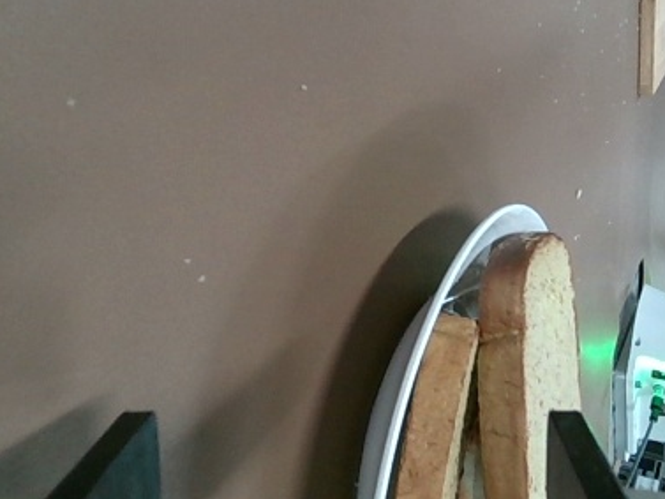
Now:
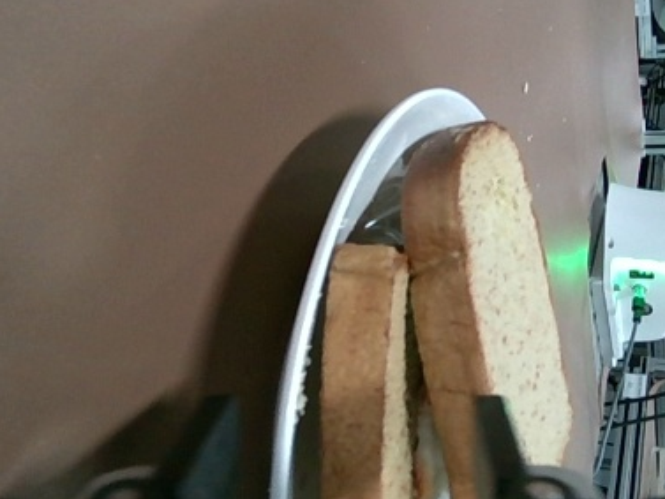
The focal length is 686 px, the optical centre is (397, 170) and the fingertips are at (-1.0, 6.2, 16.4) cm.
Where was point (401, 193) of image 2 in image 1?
[480, 277]
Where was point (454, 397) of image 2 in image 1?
[499, 439]
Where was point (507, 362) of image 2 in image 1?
[540, 420]
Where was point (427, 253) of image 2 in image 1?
[495, 328]
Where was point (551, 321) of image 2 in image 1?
[576, 399]
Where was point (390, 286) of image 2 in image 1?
[469, 348]
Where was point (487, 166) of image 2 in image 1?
[545, 268]
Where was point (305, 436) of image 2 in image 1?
[400, 444]
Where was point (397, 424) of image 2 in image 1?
[455, 451]
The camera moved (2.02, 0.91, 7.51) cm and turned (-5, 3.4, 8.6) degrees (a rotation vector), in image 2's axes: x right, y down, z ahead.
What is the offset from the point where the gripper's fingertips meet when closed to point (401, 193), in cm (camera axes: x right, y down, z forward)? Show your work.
Same point in image 1: (480, 277)
Lens distortion: small
Corrected for the turn = (480, 277) rotated by (5, -3.4, -8.6) degrees = (449, 206)
Parallax in x = 449 − 401 = 48 px
Pixels from centre = 449 − 397 = 52 px
Depth = (focal length × move right − pixels from centre × move ahead) ÷ parallax = (686 × 2.02 − 52 × 7.51) ÷ 48 = (1385.72 − 390.52) ÷ 48 = 995.2 ÷ 48 = 20.7 cm
Right of the camera = (x − centre x) × depth ÷ focal length = (401 − 397) × 20.7 ÷ 686 = 0.1 cm
Down from the camera = (y − centre y) × depth ÷ focal length = (193 − 170) × 20.7 ÷ 686 = 0.7 cm
From the fingertips = (right, down, depth) − fingertips = (0.1, 0.7, 20.7) − (-1.0, 6.2, 16.4) = (1.1, -5.5, 4.3) cm
Between the fingers? no
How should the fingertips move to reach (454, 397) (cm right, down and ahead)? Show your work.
Same point in image 1: (499, 439)
Lens distortion: small
Corrected for the turn = (499, 439) rotated by (5, -3.4, -8.6) degrees = (489, 356)
Parallax in y = 356 − 397 = -41 px
Pixels from centre = 356 − 170 = 186 px
Depth = (focal length × move down − pixels from centre × move ahead) ÷ parallax = (686 × 0.91 − 186 × 7.51) ÷ (-41) = (624.26 − 1396.86) ÷ (-41) = -772.6 ÷ (-41) = 18.8 cm
Right of the camera = (x − centre x) × depth ÷ focal length = (454 − 397) × 18.8 ÷ 686 = 1.6 cm
Down from the camera = (y − centre y) × depth ÷ focal length = (397 − 170) × 18.8 ÷ 686 = 6.2 cm
From the fingertips = (right, down, depth) − fingertips = (1.6, 6.2, 18.8) − (-1.0, 6.2, 16.4) = (2.6, 0.0, 2.4) cm
Between the fingers? no
